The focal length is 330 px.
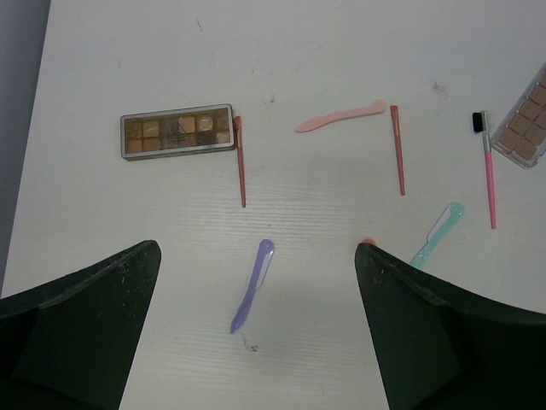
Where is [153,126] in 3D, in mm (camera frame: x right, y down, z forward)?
(-131, -95, 378)

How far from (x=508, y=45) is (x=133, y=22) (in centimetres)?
44.8

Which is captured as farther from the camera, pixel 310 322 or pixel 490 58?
pixel 490 58

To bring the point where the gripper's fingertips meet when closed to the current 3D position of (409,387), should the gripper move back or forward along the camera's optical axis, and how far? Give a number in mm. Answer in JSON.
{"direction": "back", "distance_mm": 56}

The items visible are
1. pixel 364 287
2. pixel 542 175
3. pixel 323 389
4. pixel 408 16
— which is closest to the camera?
pixel 364 287

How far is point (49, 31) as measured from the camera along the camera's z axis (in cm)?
40.8

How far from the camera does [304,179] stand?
371 mm

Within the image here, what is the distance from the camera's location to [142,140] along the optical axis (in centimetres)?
37.5

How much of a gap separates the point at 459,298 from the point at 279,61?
1.210ft

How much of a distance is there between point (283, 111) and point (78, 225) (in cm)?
26.6

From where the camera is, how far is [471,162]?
0.366m

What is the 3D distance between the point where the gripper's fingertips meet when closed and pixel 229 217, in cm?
22.2

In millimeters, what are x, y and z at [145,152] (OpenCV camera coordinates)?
(-139, -65, 372)

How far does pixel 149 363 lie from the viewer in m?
0.349

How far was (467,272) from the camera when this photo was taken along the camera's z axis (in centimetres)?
35.0

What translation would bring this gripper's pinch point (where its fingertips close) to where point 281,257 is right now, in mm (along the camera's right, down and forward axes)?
(18, 34, 210)

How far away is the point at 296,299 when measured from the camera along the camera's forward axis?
0.353 metres

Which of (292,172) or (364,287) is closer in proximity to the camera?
(364,287)

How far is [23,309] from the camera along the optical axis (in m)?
0.072

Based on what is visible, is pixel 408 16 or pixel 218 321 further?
pixel 408 16

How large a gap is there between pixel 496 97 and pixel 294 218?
269 mm

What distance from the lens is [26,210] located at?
1.241 ft

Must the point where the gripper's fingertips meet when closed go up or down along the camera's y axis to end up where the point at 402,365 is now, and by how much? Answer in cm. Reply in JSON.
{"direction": "down", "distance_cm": 2.9}

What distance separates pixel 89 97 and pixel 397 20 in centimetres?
38.1

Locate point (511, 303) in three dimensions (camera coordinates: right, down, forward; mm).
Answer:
(253, 97, 344)

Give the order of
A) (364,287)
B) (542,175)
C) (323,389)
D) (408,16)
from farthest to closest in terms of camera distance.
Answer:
1. (408,16)
2. (542,175)
3. (323,389)
4. (364,287)

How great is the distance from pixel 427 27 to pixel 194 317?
427 millimetres
